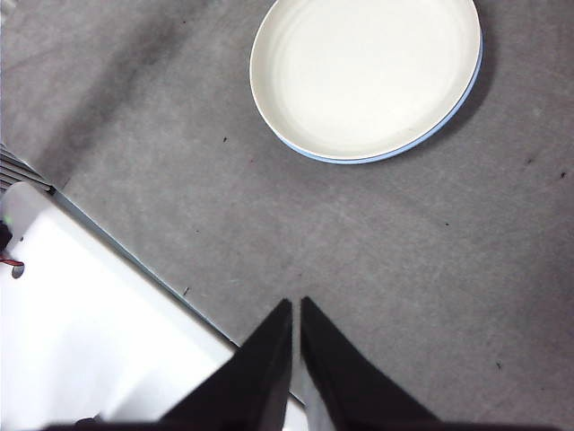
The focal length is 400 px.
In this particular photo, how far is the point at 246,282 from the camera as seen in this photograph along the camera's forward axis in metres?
0.365

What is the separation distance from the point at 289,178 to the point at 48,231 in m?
0.292

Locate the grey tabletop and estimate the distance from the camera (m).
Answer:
(404, 268), 0.322 m

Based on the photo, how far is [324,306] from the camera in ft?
1.100

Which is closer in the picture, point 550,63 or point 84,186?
point 550,63

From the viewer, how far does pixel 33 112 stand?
53.7cm

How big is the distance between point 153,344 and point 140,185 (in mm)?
169

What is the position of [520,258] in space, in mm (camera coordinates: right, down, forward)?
(165, 32, 296)

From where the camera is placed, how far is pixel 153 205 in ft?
1.397

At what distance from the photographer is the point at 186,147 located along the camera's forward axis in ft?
1.422

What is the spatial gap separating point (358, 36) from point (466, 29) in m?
0.100

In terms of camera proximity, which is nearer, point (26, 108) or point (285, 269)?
point (285, 269)

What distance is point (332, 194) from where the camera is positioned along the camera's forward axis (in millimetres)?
363

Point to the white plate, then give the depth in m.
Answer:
(363, 72), 0.380 m

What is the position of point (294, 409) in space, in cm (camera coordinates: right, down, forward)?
(0.0, 15.4, 32.0)

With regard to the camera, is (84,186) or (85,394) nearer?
(85,394)

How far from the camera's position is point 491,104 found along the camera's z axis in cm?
33.6

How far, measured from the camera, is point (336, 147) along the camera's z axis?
14.25 inches

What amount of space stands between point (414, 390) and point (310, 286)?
0.361 ft
